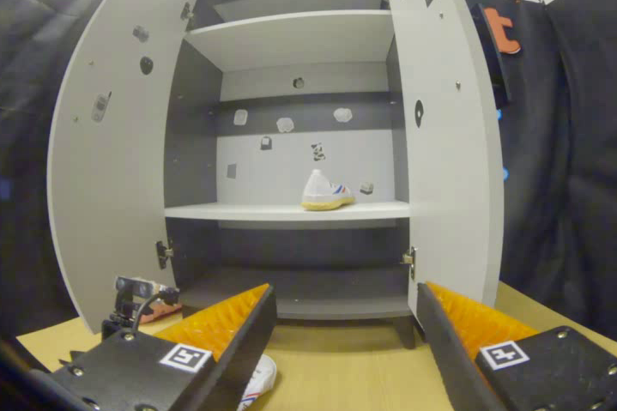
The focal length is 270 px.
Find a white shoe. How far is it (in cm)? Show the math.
Pixel: (328, 195)
Edges: (305, 185), (343, 204)
Span in the image = √((343 − 305)² + (204 − 185)²) = 42 px
Physical span ≈ 7.8 cm
Distance = focal length × physical span / span in the image = 270 × 7.8 / 42 = 50.1 cm
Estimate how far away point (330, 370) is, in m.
0.37
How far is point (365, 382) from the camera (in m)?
0.33
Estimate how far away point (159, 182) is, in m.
0.45
